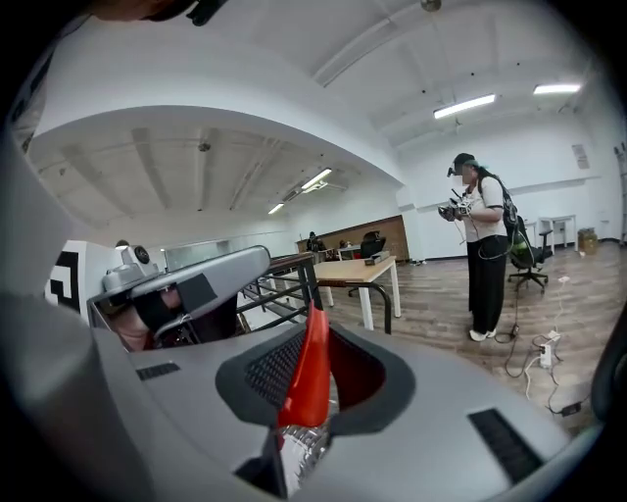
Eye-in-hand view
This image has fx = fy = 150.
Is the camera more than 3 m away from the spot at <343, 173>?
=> Yes.
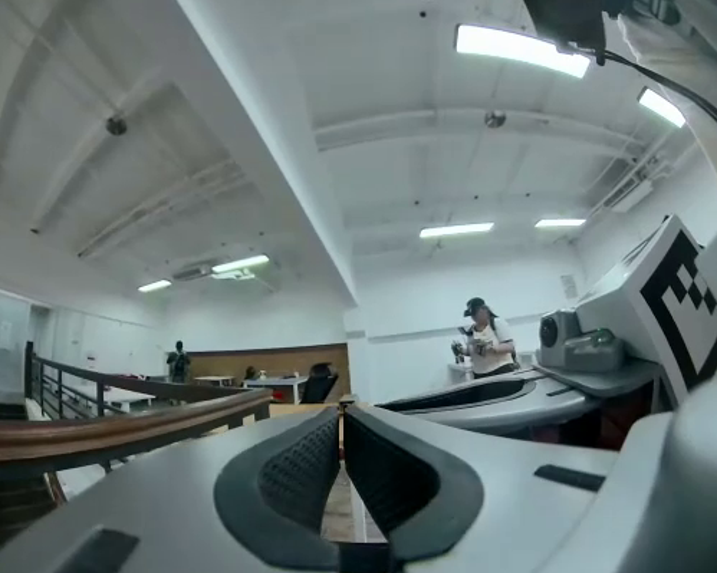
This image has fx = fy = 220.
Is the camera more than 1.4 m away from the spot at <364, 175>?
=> Yes.
